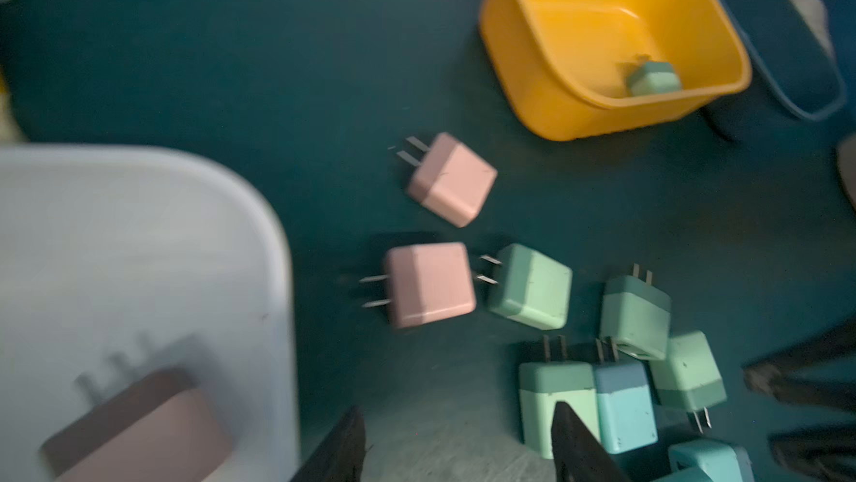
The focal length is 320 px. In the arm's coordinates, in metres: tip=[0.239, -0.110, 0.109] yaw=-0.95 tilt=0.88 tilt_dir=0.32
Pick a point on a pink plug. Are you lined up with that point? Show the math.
Pink plug: pixel (452, 178)
Where the gripper would land if lowered vertically: (401, 376)
Error right in the picture: about 0.020 m
Error up in the picture: about 0.102 m
Picture right, in the arm's axes = (cos(yaw), sin(yaw)) = (cos(-0.95), sin(-0.95)) = (0.582, -0.813)
Picture up, in the arm's axes = (-sin(yaw), cos(yaw)) = (0.813, 0.582)
Move = error right * picture right + error up * picture up = 0.020 * (0.582, -0.813) + 0.102 * (0.813, 0.582) = (0.095, 0.043) m
New position = tip + move = (0.239, -0.110) + (0.095, 0.043) = (0.334, -0.067) m
Length of the move = sqrt(0.095^2 + 0.043^2) = 0.104 m
Lined up (within 0.02 m)? 0.104 >= 0.02, so no
